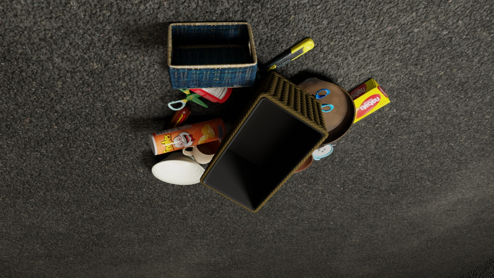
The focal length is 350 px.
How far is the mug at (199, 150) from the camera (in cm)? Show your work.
Edge pixels: (182, 152), (220, 142)
Real span across the view ≈ 12.4 cm
Span in the image = √((220 - 182)² + (152 - 142)²) = 39 px
Depth = focal length × real span / span in the image = 350 × 12.4 / 39 = 111.3 cm
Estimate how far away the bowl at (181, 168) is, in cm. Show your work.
Edge pixels: (151, 169), (204, 169)
Real span across the view ≈ 17.7 cm
Span in the image = 204 - 151 = 53 px
Depth = focal length × real span / span in the image = 350 × 17.7 / 53 = 116.9 cm
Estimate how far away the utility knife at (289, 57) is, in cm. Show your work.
Edge pixels: (256, 77), (313, 41)
Real span across the view ≈ 17.2 cm
Span in the image = √((313 - 256)² + (77 - 41)²) = 67 px
Depth = focal length × real span / span in the image = 350 × 17.2 / 67 = 89.9 cm
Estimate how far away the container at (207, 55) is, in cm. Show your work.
Edge pixels: (167, 55), (256, 55)
Real span across the view ≈ 19.9 cm
Span in the image = 256 - 167 = 89 px
Depth = focal length × real span / span in the image = 350 × 19.9 / 89 = 78.3 cm
